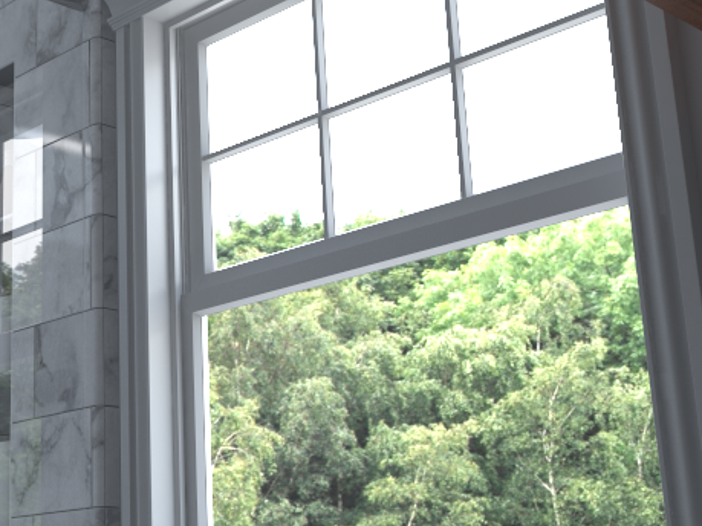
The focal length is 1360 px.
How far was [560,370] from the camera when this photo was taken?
14.2 meters

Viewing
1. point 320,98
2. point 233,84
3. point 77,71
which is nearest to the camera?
point 320,98

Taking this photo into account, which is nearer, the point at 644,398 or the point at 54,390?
the point at 54,390

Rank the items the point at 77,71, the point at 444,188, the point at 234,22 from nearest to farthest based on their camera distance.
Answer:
the point at 234,22
the point at 77,71
the point at 444,188

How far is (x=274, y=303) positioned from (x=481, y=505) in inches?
123

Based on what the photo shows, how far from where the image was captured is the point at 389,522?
1400 centimetres

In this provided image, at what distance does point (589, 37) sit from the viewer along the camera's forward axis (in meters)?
3.53

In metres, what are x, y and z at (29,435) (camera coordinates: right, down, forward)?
(-1.27, 0.69, 5.30)

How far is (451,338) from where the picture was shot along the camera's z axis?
14613mm

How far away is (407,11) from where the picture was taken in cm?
388

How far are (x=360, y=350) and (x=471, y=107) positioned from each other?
3.11m

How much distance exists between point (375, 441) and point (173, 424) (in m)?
12.3

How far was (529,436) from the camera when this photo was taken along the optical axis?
46.2 ft

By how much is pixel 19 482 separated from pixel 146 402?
3260 mm

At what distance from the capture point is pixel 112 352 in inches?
86.7

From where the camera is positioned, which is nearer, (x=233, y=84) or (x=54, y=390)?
(x=233, y=84)

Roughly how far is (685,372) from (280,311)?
13.5 metres

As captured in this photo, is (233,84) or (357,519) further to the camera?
(357,519)

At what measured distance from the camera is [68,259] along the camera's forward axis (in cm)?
584

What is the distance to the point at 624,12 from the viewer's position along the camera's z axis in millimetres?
1649

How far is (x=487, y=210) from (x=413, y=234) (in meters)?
0.12

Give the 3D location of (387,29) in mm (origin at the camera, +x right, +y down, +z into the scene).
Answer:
(102, -664, 3894)

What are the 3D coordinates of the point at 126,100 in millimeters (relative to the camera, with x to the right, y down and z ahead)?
(-380, -276, 2268)
